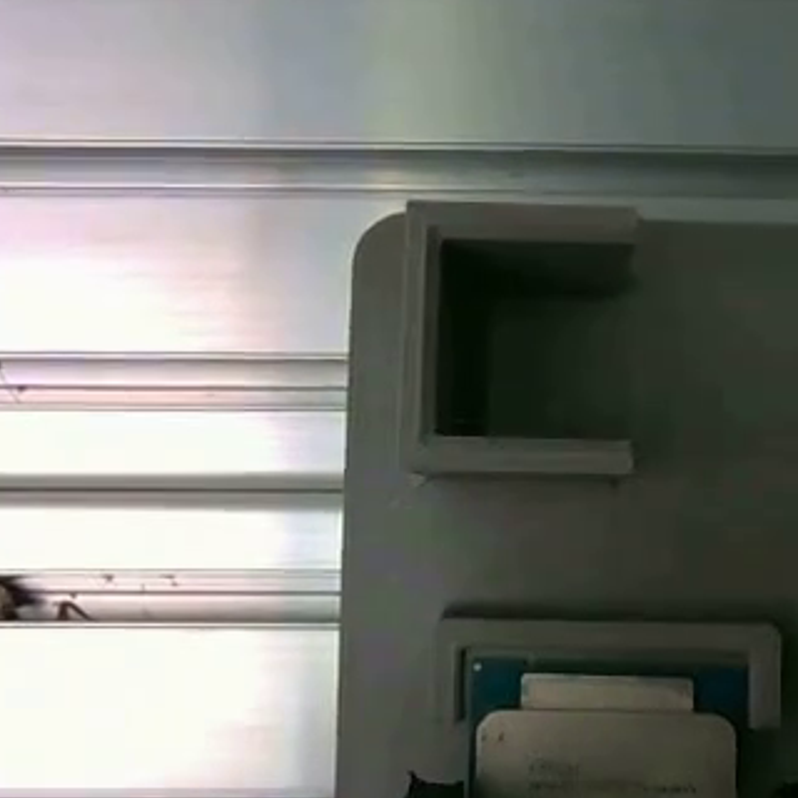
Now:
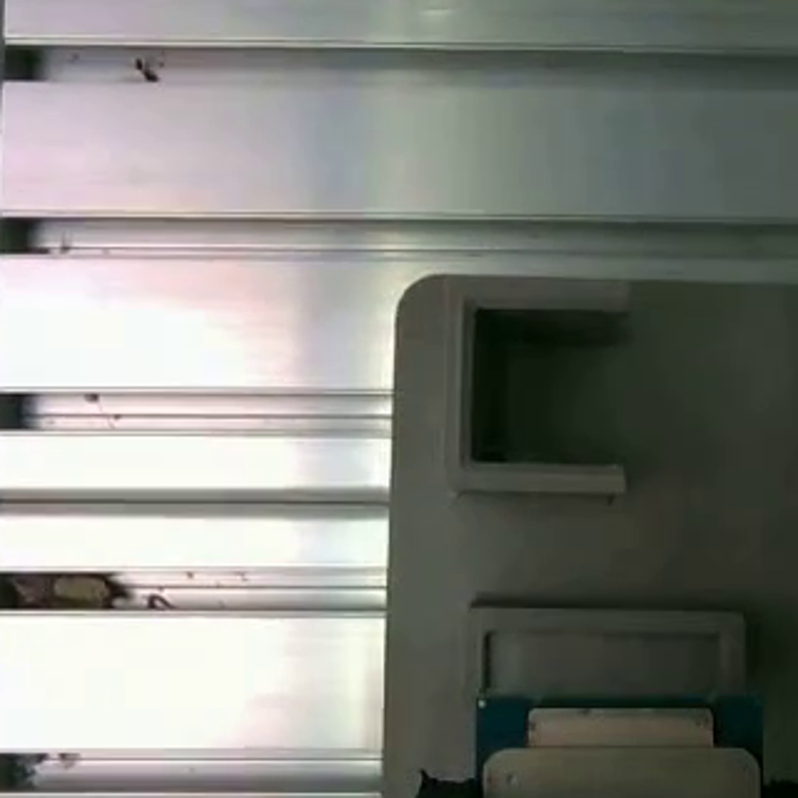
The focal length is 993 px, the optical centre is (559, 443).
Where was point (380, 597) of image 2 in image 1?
[333, 605]
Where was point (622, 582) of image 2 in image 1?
[627, 587]
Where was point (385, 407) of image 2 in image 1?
[340, 375]
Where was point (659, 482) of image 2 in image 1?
[672, 465]
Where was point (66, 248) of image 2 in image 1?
out of view
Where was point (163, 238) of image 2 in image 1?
[74, 172]
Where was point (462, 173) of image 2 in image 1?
[434, 94]
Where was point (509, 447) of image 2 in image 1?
[490, 420]
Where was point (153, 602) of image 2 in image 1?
[64, 610]
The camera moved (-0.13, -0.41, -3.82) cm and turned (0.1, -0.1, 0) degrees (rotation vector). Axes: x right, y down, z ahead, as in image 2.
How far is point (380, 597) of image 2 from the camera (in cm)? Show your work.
In image 1: (333, 605)
Lens distortion: small
With the camera's turn undone = (333, 605) rotated by (-0.1, 0.1, 0) degrees = (335, 607)
Disparity in x = 335 − 380 = -45 px
Pixels from centre = 335 − 559 = -224 px
Depth = (focal length × move right − pixels from centre × move ahead) ÷ disparity = (993 × (-0.13) − (-224) × (-3.82)) ÷ (-45) = (-129.09 − 855.68) ÷ (-45) = -984.77 ÷ (-45) = 21.9 cm
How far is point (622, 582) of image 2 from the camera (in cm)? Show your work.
In image 1: (627, 587)
Lens distortion: small
With the camera's turn undone = (627, 587) rotated by (-0.1, 0.1, 0) degrees = (629, 589)
Disparity in x = 629 − 622 = 7 px, too small to triangulate
Depth by eye ≈ 21.3 cm
